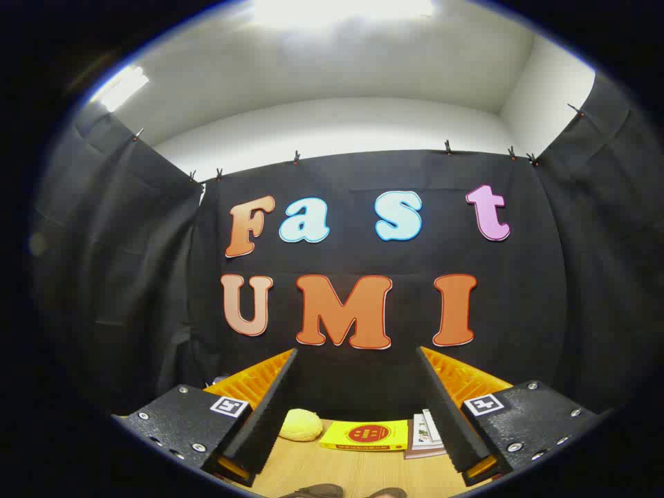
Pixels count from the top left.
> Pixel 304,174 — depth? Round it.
about 105cm
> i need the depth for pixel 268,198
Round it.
about 106cm
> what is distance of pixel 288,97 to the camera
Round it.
about 162cm
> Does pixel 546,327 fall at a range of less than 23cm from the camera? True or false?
false
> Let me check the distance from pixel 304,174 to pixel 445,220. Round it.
about 69cm
